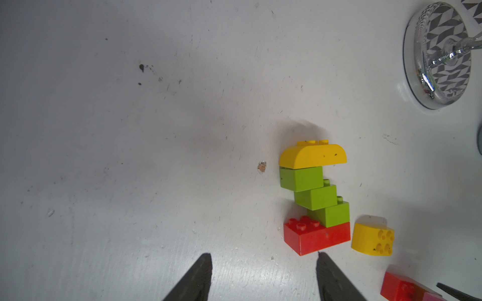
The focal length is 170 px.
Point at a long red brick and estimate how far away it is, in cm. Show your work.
Position in the image: (316, 238)
Edge pixels: (284, 239), (350, 225)
Size in pixels = √((350 − 284)² + (239 − 225)²) = 67 px
Actual size ≈ 7.1 cm
Distance = focal length × actual size / size in pixels = 170 × 7.1 / 67 = 18.0 cm
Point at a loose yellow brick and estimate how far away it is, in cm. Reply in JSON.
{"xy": [372, 239], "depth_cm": 21.5}
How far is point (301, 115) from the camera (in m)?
0.198
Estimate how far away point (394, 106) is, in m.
0.256
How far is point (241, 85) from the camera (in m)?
0.173
